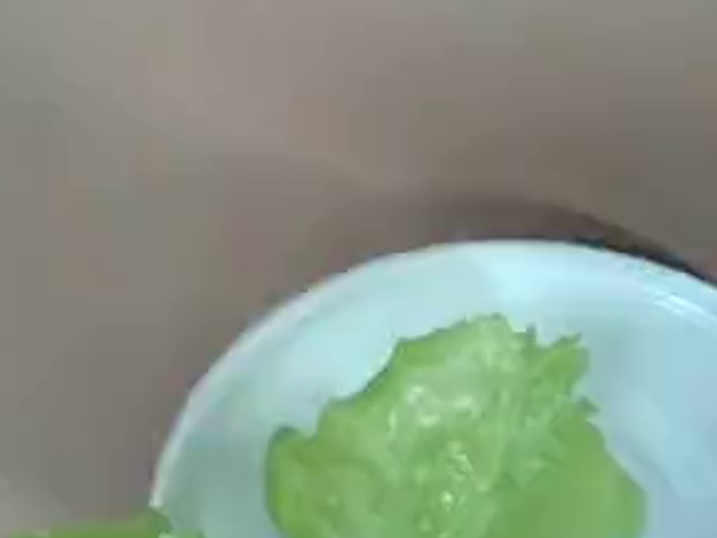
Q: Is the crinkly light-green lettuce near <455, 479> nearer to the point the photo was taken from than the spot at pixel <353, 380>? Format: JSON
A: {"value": true}
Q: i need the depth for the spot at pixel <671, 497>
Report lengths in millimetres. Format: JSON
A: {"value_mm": 225}
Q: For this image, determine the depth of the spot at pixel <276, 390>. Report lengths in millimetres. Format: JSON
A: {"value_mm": 214}
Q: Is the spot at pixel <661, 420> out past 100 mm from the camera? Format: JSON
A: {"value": true}
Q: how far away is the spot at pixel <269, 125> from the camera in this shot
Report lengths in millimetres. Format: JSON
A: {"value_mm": 225}
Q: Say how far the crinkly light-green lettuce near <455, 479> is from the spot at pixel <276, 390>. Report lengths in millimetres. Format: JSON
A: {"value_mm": 69}
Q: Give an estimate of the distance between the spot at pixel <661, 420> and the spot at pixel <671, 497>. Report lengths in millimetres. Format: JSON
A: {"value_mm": 21}
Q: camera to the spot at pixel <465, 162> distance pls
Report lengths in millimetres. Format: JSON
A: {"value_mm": 220}
